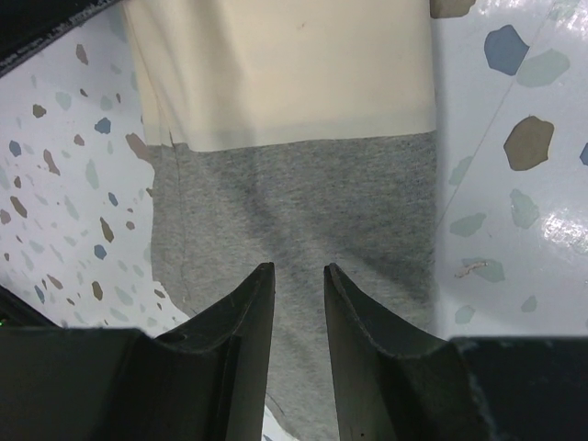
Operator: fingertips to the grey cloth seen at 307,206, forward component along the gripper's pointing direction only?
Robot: 4 centimeters.
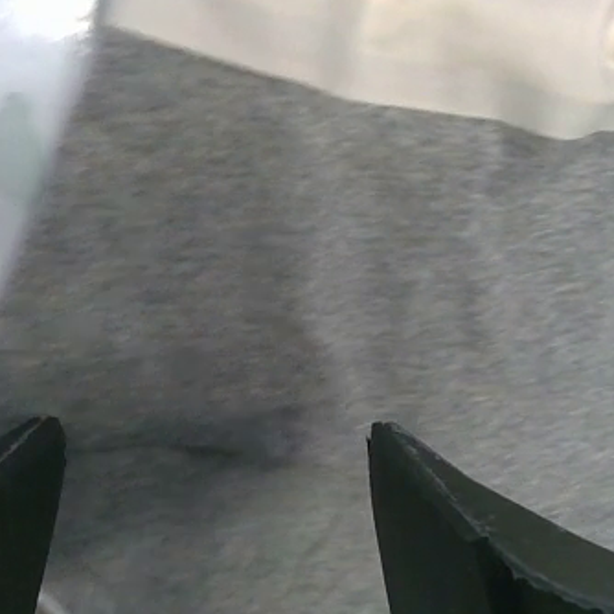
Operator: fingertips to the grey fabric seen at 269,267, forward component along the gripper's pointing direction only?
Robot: 3 centimeters.
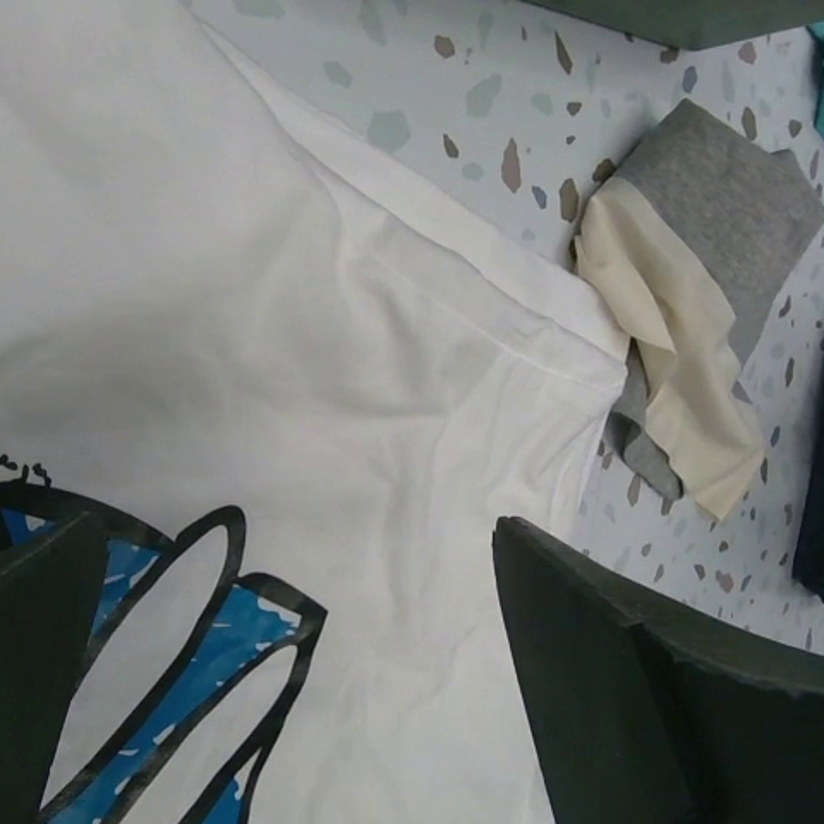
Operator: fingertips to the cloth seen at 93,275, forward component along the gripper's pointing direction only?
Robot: 7 centimeters.
